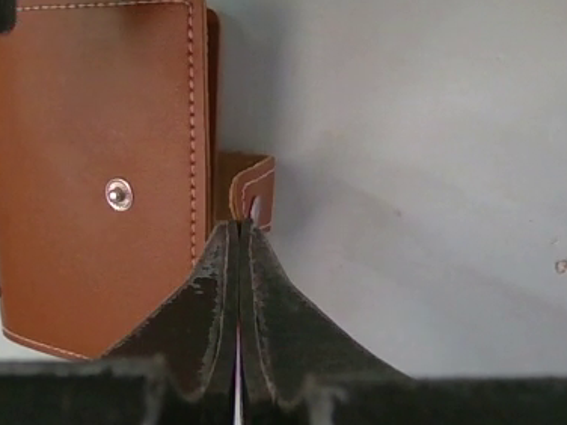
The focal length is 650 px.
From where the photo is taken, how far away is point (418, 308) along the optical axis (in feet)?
0.64

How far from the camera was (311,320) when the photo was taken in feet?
0.31

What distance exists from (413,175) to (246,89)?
53 mm

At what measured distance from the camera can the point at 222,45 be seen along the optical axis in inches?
7.11

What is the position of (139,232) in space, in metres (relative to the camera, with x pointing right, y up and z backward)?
(-0.037, -0.005, -0.167)

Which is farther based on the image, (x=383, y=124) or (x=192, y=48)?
(x=383, y=124)

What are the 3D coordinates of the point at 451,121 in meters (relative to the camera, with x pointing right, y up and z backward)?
(0.045, 0.025, -0.177)

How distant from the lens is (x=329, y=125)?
0.599 ft

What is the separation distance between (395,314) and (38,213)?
0.11 metres

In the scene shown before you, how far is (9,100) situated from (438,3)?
11.8 cm

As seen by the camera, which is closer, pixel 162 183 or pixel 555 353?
pixel 162 183

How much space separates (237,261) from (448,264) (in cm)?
8.9

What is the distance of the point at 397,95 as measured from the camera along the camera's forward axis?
0.583ft

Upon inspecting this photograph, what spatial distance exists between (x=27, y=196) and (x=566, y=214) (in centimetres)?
14.8

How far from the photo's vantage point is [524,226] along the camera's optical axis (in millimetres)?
183

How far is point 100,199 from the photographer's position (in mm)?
170

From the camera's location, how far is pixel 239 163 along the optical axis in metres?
0.18

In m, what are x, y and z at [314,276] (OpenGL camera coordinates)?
(0.009, -0.019, -0.196)

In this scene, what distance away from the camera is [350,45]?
0.18m

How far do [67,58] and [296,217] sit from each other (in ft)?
0.26

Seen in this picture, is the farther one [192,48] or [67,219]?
[67,219]
